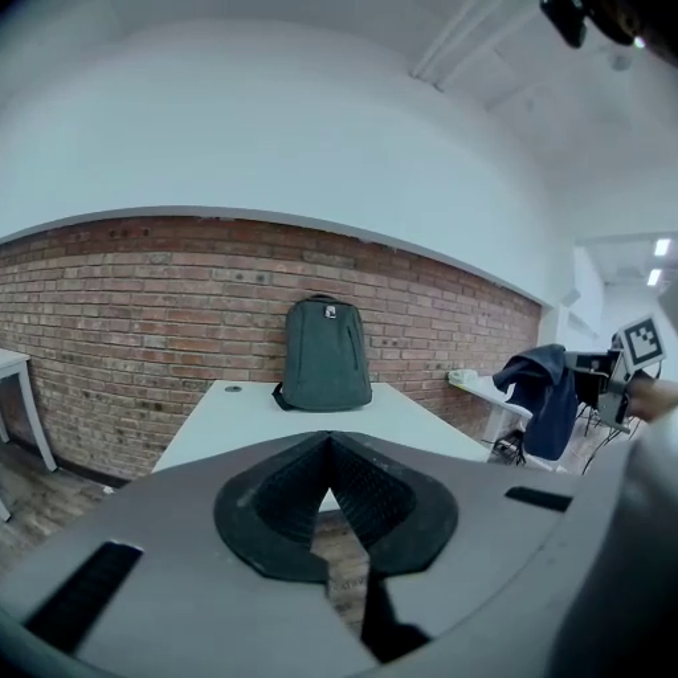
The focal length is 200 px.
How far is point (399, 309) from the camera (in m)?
0.943
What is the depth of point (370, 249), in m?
0.867
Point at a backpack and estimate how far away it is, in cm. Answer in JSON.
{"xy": [326, 355], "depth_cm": 62.0}
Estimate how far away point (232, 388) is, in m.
0.712
